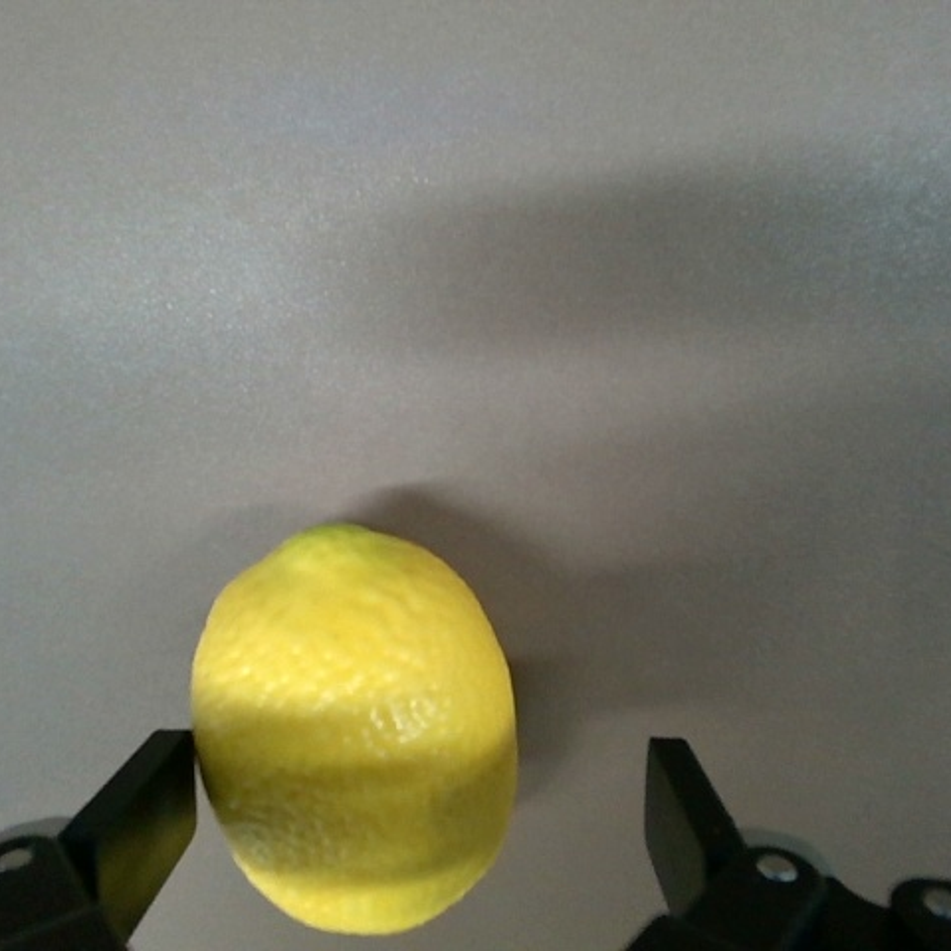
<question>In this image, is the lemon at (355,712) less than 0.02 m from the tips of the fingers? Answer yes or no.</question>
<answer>No</answer>
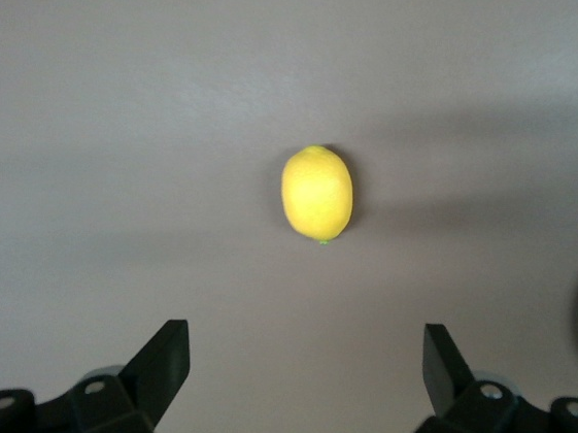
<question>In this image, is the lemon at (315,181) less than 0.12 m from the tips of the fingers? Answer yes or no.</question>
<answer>No</answer>
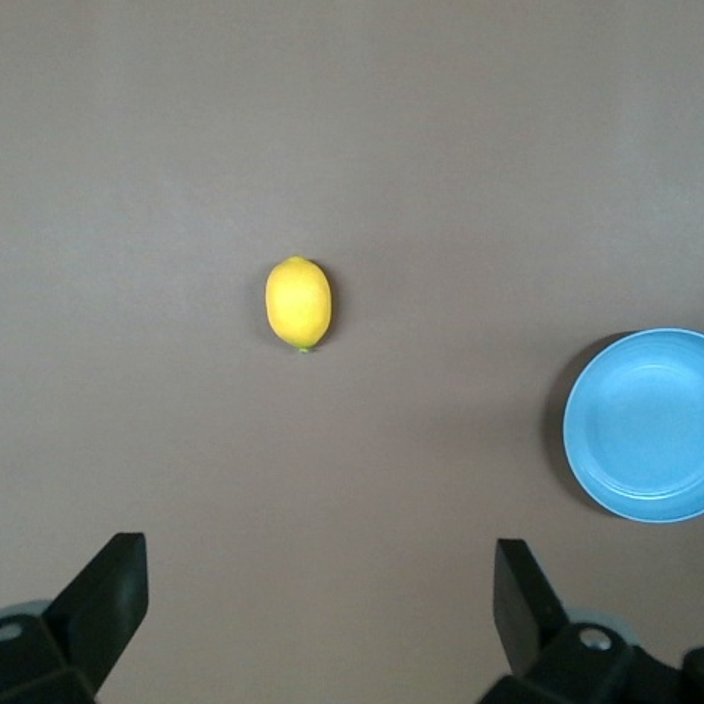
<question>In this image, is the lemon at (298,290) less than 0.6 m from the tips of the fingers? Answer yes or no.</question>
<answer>Yes</answer>
